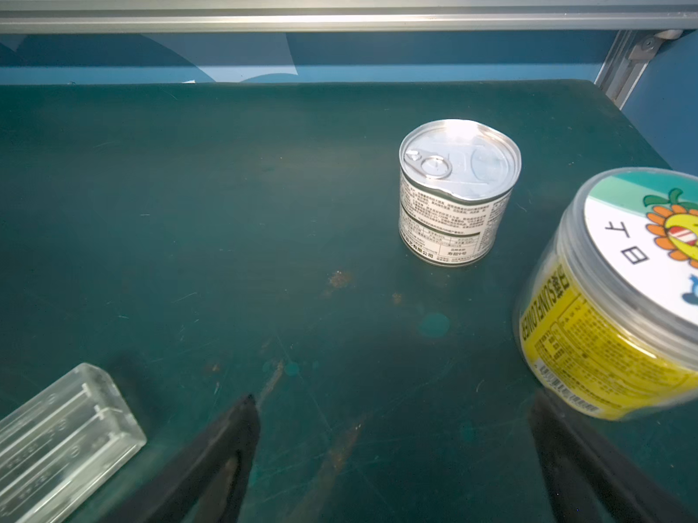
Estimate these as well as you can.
To touch the silver can at (458, 159), would the camera have to travel farther than the yellow can at (660, 312) is from it? Format: JSON -> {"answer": "yes"}
A tight bounding box around the silver can at (458, 159) must grow to also include the yellow can at (660, 312). Which side edge has to be pushed outward, the left or right one? Format: JSON -> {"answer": "right"}
If the yellow can at (660, 312) stays put and the silver can at (458, 159) is nudged so they separate, which way is the silver can at (458, 159) nudged, left or right, as the camera sees it? Format: JSON -> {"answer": "left"}
